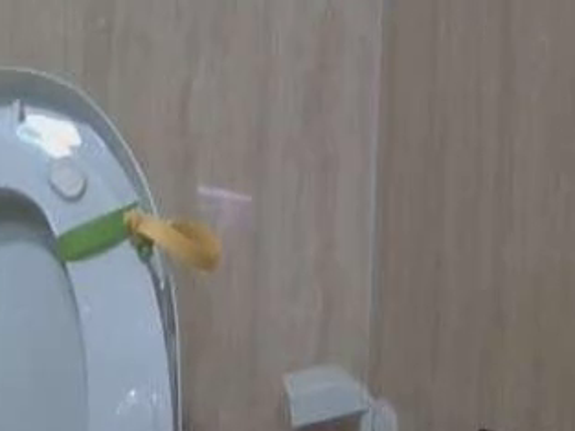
### What's the camera's distance to the surface at (x=191, y=332), in centimetres? Leave out the unit.
92.4

### Need the closer of the surface at (x=384, y=395) and the surface at (x=52, y=296) to the camera.
surface at (x=52, y=296)

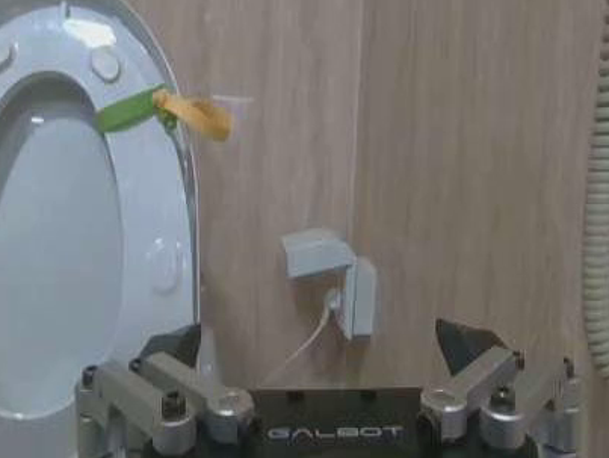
### What's the camera's distance to the surface at (x=503, y=238), in centimetres? Leave out the unit.
49.7

### Need the closer of the surface at (x=304, y=355) and the surface at (x=519, y=269) to the camera.
surface at (x=519, y=269)

